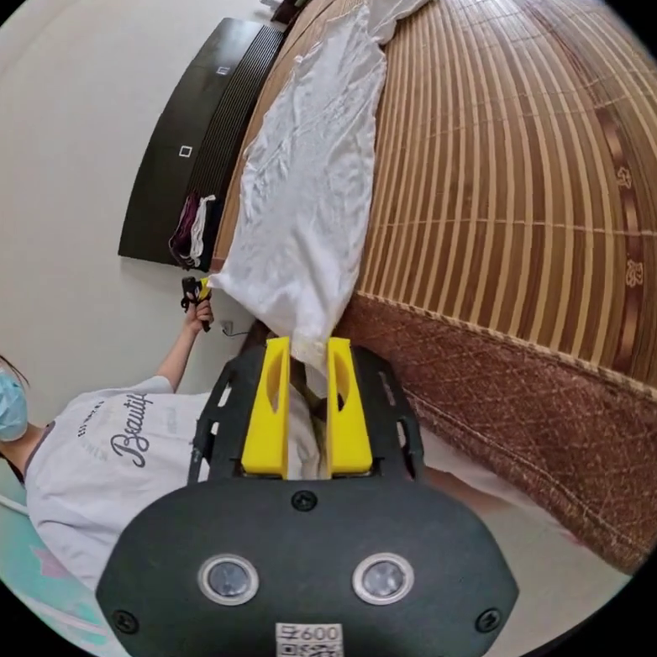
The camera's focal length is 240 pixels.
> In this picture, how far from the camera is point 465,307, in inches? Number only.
5
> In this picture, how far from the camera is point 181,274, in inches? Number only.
58
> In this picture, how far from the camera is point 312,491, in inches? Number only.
2
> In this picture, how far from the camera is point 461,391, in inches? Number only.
5
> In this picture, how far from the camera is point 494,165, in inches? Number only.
4
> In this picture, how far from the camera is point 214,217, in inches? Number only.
39
